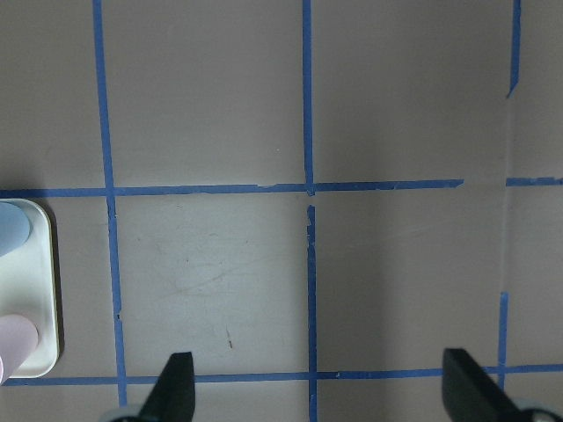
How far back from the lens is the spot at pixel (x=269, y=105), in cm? Maybe 47.8 centimeters.
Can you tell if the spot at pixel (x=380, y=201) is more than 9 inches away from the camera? yep
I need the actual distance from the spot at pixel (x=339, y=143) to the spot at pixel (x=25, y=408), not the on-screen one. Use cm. Roughly 51.5 centimeters.
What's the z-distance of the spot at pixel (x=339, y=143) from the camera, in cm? About 48.4 centimeters from the camera.
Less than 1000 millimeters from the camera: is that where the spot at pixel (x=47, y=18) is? yep
